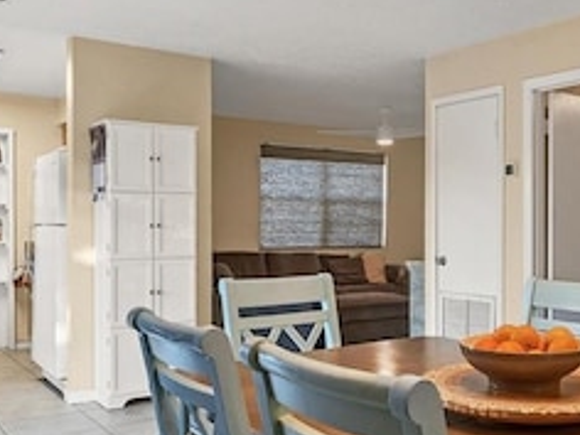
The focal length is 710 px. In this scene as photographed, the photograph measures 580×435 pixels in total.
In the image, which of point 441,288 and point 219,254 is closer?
point 441,288

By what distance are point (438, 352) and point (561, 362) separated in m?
0.75

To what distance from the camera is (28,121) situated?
7088 mm

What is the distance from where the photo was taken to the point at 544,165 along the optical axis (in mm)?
4287

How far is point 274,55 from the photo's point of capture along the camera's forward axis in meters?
5.17

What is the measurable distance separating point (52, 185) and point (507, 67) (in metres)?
3.29

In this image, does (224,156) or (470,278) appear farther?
(224,156)

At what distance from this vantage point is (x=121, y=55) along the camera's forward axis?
16.5 ft

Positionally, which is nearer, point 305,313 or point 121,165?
point 305,313

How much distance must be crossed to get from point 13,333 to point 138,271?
9.34 ft

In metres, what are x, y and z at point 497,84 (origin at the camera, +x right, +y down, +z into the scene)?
(1.36, -0.85, 4.51)

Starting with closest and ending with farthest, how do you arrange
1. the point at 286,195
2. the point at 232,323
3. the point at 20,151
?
the point at 232,323 < the point at 20,151 < the point at 286,195

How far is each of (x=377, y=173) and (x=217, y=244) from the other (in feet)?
7.40

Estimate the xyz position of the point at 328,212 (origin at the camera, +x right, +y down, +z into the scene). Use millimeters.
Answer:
(500, -44, 8531)

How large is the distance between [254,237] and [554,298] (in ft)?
19.9

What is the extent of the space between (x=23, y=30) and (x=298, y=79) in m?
2.10

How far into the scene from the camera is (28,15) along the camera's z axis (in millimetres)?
4428

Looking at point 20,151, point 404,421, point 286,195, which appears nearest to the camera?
point 404,421

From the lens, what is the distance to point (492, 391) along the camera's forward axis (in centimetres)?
152

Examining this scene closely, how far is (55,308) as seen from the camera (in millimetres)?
5294

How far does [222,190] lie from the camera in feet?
26.2

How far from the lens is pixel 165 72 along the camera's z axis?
5168 mm

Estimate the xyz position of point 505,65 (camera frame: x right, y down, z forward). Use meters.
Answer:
(1.40, -0.97, 4.47)
